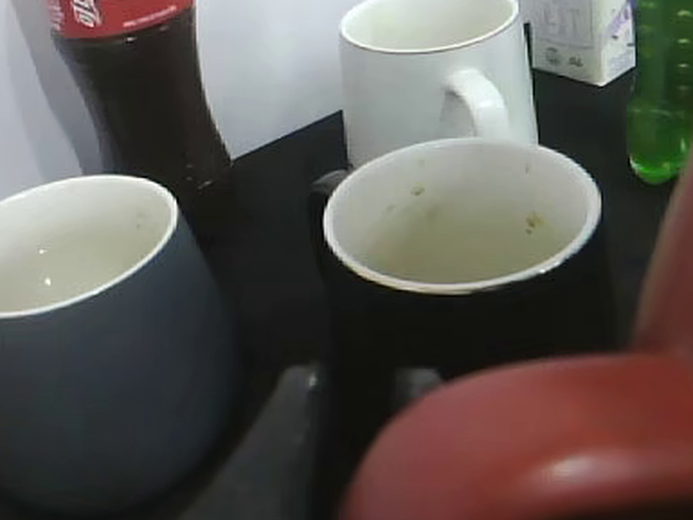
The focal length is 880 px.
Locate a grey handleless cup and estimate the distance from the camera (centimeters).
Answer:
[78, 335], 25.1 centimeters

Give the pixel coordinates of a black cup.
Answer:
(465, 234)

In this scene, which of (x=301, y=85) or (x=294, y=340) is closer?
(x=294, y=340)

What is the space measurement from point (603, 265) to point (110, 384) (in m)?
0.145

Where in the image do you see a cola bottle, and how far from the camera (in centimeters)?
(125, 9), 33.7 centimeters

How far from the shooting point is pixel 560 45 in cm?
49.4

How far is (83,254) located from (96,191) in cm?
2.3

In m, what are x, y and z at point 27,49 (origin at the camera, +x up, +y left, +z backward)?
(0.094, 0.142, -0.389)

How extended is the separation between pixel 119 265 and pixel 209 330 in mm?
46

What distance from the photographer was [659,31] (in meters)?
0.359

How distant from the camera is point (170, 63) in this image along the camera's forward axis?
36.0 cm

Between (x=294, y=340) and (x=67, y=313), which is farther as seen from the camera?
(x=294, y=340)

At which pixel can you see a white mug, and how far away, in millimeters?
(438, 63), 352 millimeters

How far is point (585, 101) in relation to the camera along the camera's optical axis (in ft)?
1.548

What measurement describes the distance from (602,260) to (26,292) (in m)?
0.186

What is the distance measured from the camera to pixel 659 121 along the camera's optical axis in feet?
1.252

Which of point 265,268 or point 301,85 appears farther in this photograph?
point 301,85

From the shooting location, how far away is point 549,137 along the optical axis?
1.471 feet

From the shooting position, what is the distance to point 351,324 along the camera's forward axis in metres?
0.250

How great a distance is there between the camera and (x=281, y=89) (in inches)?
18.65

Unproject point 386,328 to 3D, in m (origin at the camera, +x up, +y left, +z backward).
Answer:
(-0.018, -0.011, -0.239)
